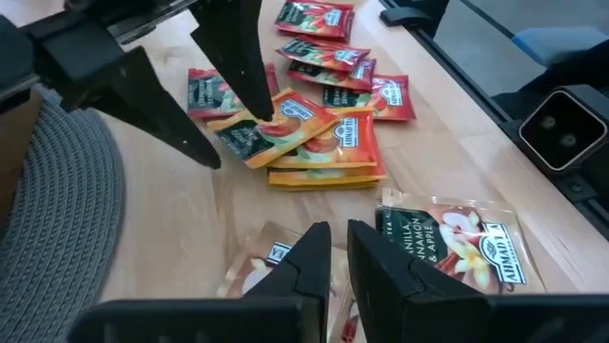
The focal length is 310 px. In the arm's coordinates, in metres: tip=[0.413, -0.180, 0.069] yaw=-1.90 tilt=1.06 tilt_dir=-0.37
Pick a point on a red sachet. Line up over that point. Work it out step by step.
Red sachet: at (335, 56)
Going straight down, the gripper lands at: (316, 299)
Offset right in the picture ~ 0.018 m
Offset up in the picture ~ 0.208 m
Picture right, in the arm's axes = (cos(yaw), sin(yaw)) = (cos(-1.90), sin(-1.90)) = (-0.323, -0.946)
Picture up, in the arm's axes = (-sin(yaw), cos(yaw)) = (0.946, -0.323)
Move = offset right * picture right + offset up * picture up = 0.018 * (-0.323, -0.946) + 0.208 * (0.946, -0.323) = (0.191, -0.084) m
New position = tip + move = (0.413, -0.180) + (0.191, -0.084) = (0.604, -0.264) m
Distance to move = sqrt(0.191**2 + (-0.084)**2) = 0.209 m
Lined up before the move (within 0.02 m)? 0.209 >= 0.02, so no
